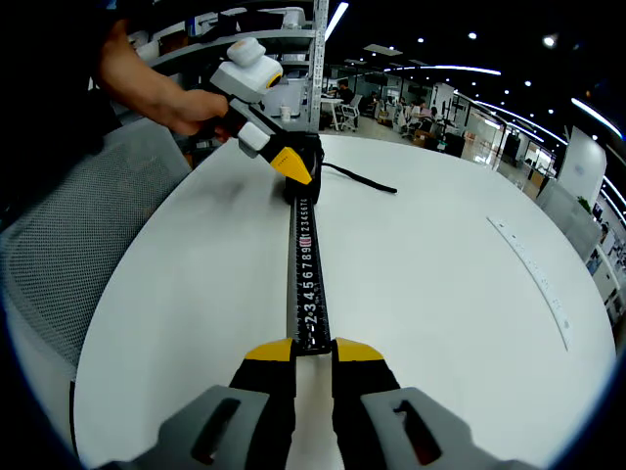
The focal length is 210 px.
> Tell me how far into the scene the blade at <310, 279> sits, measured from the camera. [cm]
16.0 cm
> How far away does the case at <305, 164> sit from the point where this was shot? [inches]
9.0 in
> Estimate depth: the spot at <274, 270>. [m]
0.183 m
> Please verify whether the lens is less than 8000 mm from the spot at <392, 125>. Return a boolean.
true
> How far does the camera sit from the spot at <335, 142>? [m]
0.523 m
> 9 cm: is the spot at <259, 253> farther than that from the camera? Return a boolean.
true
